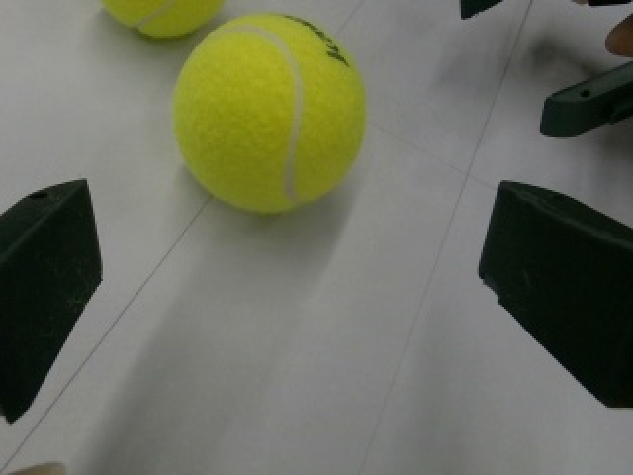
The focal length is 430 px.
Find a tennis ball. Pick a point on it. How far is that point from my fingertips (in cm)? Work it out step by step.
Where the fingertips would meet: pixel (281, 219), depth ≈ 10.8 cm
Tennis ball: pixel (270, 90), depth ≈ 12.0 cm
Ahead = object depth - fingertip depth = 12.0 - 10.8 = 1.2 cm
Right of the fingertips ≈ -0.3 cm
Down from the fingertips ≈ -3.7 cm
Total distance = sqrt(ahead^2 + right^2 + down^2) = sqrt(1.2^2 + (-0.3)^2 + (-3.7)^2) = 3.9 cm
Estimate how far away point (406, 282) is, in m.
0.170
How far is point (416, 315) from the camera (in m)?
0.163
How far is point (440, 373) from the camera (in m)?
0.154
